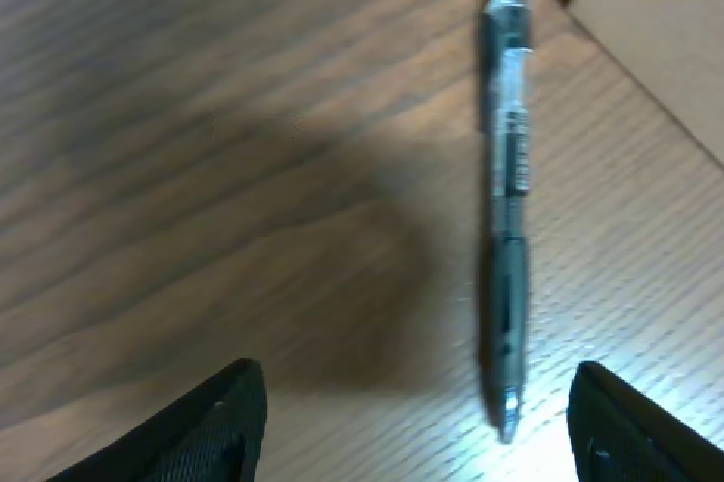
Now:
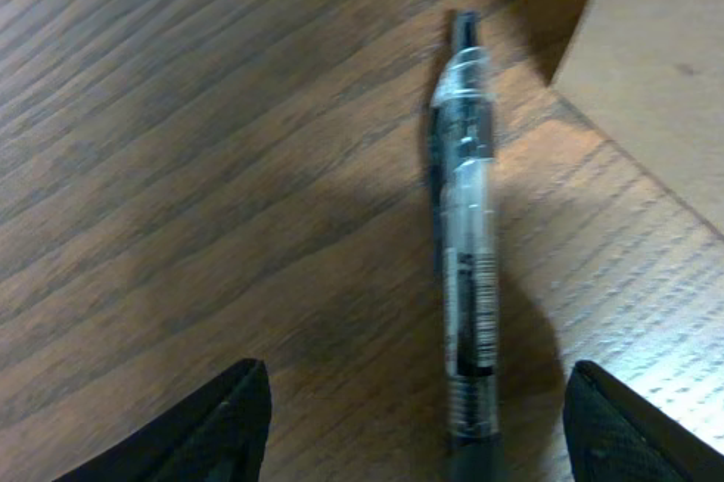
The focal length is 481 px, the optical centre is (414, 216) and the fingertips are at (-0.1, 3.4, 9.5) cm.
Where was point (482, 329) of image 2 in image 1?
[520, 163]
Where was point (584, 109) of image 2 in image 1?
[590, 24]
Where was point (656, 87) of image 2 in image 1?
out of view
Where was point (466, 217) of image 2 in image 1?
[511, 88]
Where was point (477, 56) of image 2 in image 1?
out of view
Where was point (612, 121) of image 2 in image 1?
[611, 30]
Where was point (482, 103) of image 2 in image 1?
[525, 11]
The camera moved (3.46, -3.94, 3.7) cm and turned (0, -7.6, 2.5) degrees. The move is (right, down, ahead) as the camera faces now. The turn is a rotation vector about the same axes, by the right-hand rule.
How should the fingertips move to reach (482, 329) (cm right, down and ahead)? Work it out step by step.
Match in image 1: (520, 163)
Lens distortion: small
Without the rotation = (520, 163) rotated by (0, 7.6, -2.5) degrees = (587, 155)
Disparity in y = 155 − 329 = -174 px
Pixels from centre = 155 − 216 = -61 px
Depth = (focal length × move down − pixels from centre × move ahead) / disparity = (481 × (-3.94) − (-61) × 3.7) / (-174) = (-1895.14 − (-225.7)) / (-174) = -1669.44 / (-174) = 9.6 cm
Right of the camera = (x − centre x) × depth / focal length = (482 − 414) × 9.6 / 481 = 1.4 cm
Down from the camera = (y − centre y) × depth / focal length = (329 − 216) × 9.6 / 481 = 2.3 cm
From the fingertips = (right, down, depth) − fingertips = (1.4, 2.3, 9.6) − (-0.1, 3.4, 9.5) = (1.5, -1.1, 0.1) cm
Between the fingers? maybe
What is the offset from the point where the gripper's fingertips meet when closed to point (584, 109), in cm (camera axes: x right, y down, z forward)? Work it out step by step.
Match in image 1: (590, 24)
Lens distortion: small
Without the rotation = (590, 24) rotated by (0, 7.6, -2.5) degrees = (657, 3)
Disparity in y = 3 − 109 = -106 px
Pixels from centre = 3 − 216 = -213 px
Depth = (focal length × move down − pixels from centre × move ahead) / disparity = (481 × (-3.94) − (-213) × 3.7) / (-106) = (-1895.14 − (-788.1)) / (-106) = -1107.04 / (-106) = 10.4 cm
Right of the camera = (x − centre x) × depth / focal length = (584 − 414) × 10.4 / 481 = 3.7 cm
Down from the camera = (y − centre y) × depth / focal length = (109 − 216) × 10.4 / 481 = -2.3 cm
From the fingertips = (right, down, depth) − fingertips = (3.7, -2.3, 10.4) − (-0.1, 3.4, 9.5) = (3.8, -5.7, 0.9) cm
Between the fingers? no
